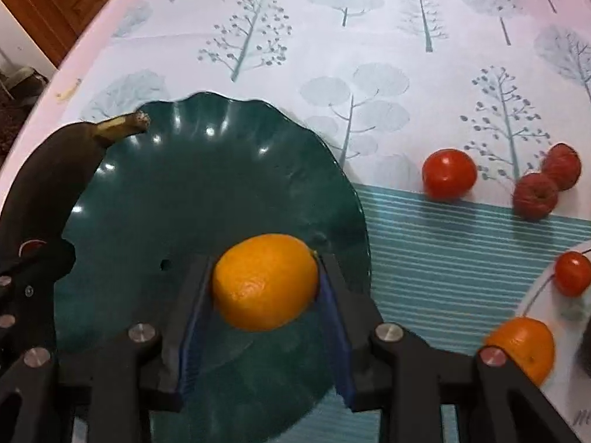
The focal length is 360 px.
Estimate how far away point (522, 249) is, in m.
0.179
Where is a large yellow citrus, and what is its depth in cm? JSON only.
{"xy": [267, 276], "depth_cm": 10.3}
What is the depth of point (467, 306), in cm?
17.4
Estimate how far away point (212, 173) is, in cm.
24.1
